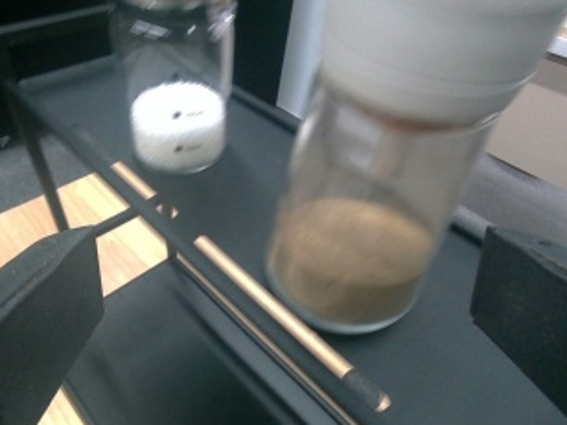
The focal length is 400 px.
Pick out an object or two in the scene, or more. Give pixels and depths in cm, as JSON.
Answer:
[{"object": "brown jar", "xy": [365, 205], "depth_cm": 14.9}]

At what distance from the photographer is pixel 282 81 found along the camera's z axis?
1.824 meters

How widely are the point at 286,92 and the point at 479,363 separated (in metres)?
1.778

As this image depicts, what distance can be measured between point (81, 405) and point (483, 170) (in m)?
1.829

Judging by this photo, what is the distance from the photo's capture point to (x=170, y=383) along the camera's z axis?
0.415 metres

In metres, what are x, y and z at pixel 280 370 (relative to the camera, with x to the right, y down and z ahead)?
(-0.004, 0.175, 0.443)

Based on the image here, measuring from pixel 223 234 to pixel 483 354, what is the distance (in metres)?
0.128

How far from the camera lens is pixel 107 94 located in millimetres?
267

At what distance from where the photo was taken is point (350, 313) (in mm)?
170

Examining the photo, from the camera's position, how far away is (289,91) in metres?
1.819

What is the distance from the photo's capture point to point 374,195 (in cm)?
14.8

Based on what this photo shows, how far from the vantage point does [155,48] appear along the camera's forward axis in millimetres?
173

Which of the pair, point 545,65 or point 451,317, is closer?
point 451,317

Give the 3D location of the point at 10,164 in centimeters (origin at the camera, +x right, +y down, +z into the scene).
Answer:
(-108.7, -19.1, 150.1)

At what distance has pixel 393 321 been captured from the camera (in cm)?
18.2

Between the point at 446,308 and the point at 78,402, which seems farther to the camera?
the point at 78,402

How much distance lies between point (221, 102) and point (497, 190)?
5.831 ft

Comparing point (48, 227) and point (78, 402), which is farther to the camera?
point (48, 227)
